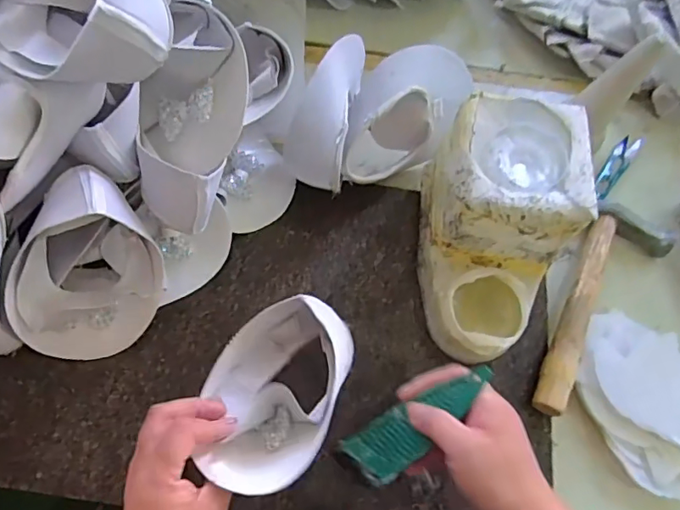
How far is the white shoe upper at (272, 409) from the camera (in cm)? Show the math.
Endpoints: (315, 297), (226, 490)
Actual size ≈ 16.3 cm
Size in pixels = √((315 − 226)² + (490 − 297)²) = 213 px
Focal length ≈ 530 px
Distance = focal length × actual size / size in pixels = 530 × 16.3 / 213 = 40.6 cm
